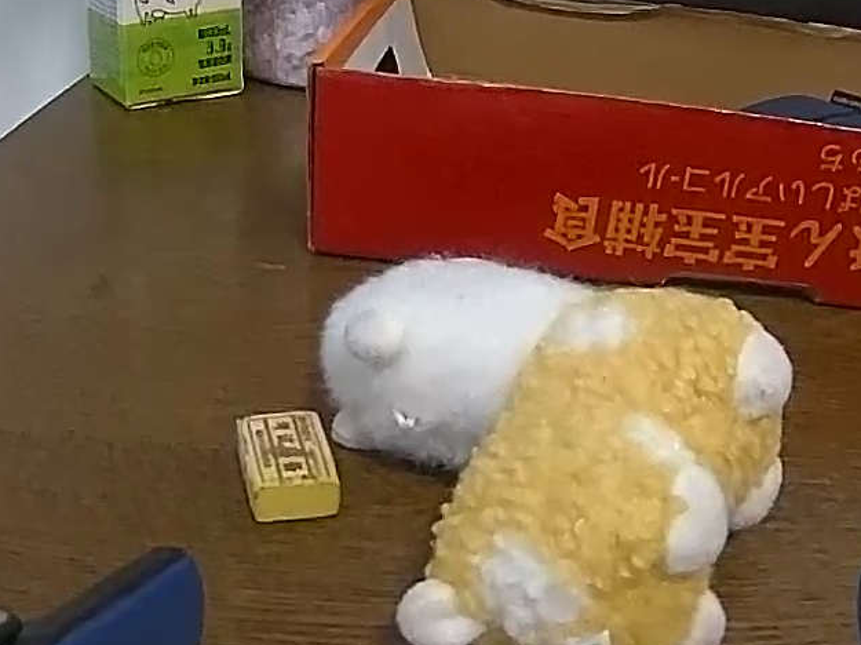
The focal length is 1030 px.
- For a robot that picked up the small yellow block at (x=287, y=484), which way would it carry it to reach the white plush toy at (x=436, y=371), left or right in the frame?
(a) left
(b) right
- b
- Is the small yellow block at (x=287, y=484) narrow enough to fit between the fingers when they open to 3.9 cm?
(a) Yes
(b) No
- a
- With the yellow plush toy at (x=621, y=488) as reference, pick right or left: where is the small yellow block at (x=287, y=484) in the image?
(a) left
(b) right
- a
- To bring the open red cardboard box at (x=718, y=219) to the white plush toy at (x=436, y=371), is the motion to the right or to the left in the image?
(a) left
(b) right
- a
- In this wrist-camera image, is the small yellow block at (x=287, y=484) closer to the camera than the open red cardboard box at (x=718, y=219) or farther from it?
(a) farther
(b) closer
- b
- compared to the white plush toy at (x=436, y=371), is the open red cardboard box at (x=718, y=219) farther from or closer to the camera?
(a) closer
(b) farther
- b
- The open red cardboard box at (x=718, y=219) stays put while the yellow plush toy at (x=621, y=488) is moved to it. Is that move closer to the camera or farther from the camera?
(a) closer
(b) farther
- b
